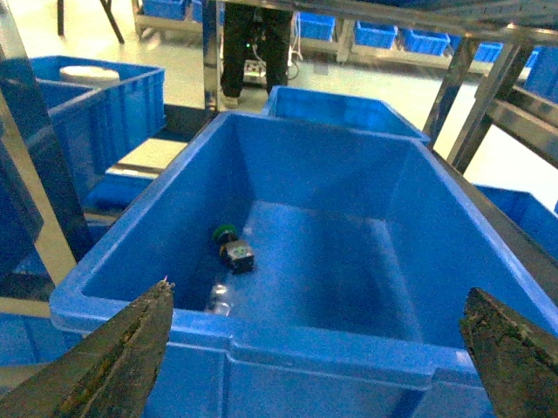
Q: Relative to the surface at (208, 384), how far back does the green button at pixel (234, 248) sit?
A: Something like 27.5cm.
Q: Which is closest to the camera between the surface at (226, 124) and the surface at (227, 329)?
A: It's the surface at (227, 329).
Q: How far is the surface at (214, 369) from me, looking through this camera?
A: Approximately 21.7cm.
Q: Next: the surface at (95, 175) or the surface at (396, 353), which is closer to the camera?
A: The surface at (396, 353) is nearer the lens.
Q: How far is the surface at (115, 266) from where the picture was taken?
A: Roughly 25.6cm from the viewpoint.
